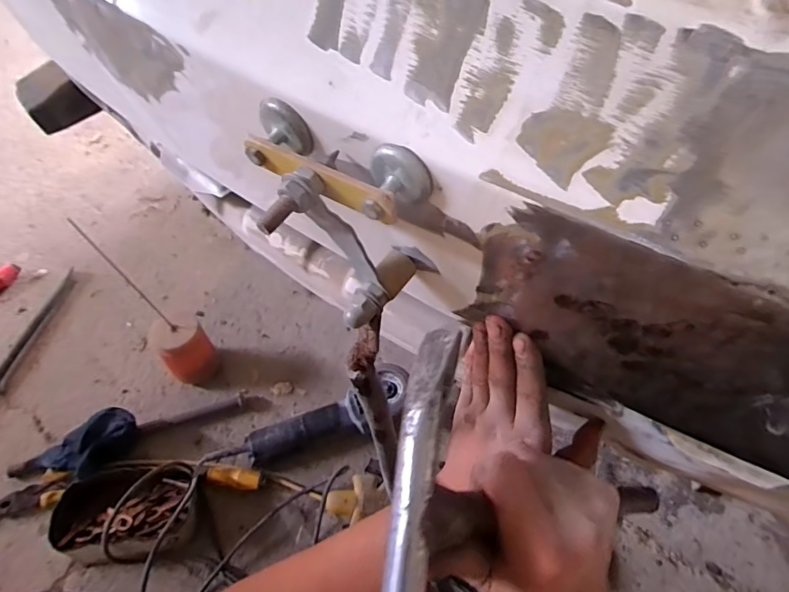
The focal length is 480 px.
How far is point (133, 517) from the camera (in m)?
0.666
